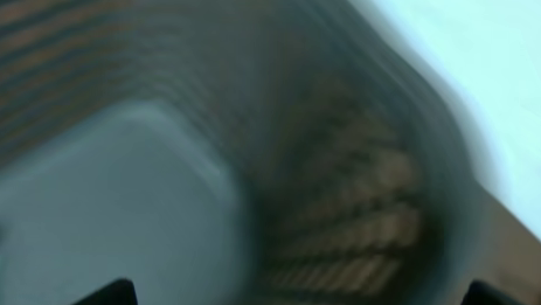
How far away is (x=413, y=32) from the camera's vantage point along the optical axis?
0.47 metres

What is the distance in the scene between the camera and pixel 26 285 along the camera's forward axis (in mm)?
324

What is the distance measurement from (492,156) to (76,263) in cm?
50.3

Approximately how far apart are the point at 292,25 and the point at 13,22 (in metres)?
0.17

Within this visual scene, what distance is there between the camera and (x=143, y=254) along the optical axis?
35.6 centimetres

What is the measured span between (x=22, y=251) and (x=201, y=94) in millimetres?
209

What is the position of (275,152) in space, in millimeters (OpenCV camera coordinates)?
(5, 0, 360)

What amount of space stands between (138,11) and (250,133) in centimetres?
14.0

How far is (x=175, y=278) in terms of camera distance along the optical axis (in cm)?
35.5

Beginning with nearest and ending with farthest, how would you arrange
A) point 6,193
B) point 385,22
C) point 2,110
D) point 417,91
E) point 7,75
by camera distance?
point 417,91, point 7,75, point 2,110, point 6,193, point 385,22

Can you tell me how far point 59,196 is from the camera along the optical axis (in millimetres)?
356

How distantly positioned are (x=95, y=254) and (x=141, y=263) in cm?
4.1

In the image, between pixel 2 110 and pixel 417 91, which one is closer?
pixel 417 91

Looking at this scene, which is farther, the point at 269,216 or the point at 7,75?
the point at 269,216

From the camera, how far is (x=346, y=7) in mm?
225

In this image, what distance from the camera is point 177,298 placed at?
1.144 ft

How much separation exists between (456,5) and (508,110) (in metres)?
0.14

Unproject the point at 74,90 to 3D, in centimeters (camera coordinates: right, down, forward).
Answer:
(-16.4, -5.2, 33.1)

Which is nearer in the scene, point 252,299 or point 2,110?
point 2,110

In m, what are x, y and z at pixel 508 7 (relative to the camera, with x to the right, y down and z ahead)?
(0.247, -0.151, 0.379)

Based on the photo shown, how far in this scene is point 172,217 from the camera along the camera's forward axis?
37.6cm

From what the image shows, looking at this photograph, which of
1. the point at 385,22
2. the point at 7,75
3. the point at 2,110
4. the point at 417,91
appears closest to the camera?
the point at 417,91

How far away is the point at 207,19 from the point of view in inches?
12.21
